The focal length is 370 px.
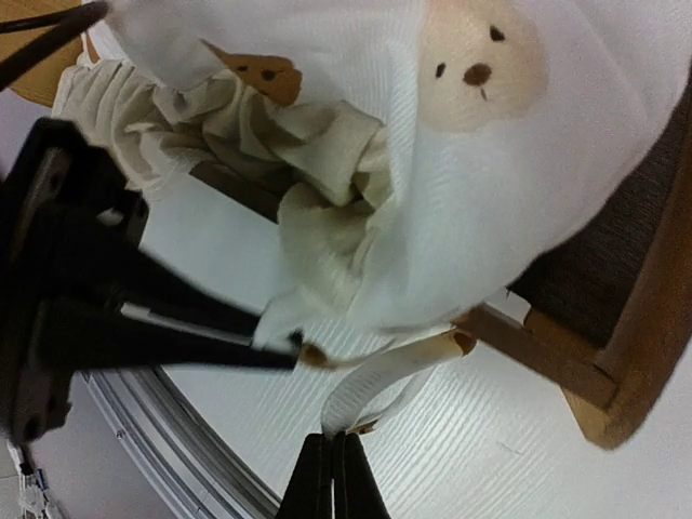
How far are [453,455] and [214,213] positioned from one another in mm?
258

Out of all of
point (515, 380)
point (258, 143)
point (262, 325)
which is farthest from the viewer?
point (515, 380)

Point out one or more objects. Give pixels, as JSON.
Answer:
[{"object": "looped tie string", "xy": [378, 384]}]

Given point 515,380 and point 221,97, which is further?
point 515,380

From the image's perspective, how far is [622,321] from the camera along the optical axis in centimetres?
10.2

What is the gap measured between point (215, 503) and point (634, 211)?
0.35 metres

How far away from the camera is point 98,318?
0.09 metres

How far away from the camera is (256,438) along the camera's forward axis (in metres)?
0.26

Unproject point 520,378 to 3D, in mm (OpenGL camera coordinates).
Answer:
(104, -68, -188)

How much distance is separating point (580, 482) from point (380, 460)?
13.1 centimetres

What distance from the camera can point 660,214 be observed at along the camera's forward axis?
99 millimetres

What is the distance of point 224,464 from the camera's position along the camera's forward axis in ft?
0.90

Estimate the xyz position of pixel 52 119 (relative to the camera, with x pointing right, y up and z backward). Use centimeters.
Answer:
(-9.3, 4.6, -9.0)

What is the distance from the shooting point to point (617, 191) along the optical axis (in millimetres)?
107

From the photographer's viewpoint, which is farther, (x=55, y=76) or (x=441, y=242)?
(x=55, y=76)

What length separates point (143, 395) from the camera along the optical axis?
12.50 inches

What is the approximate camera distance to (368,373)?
0.09 m
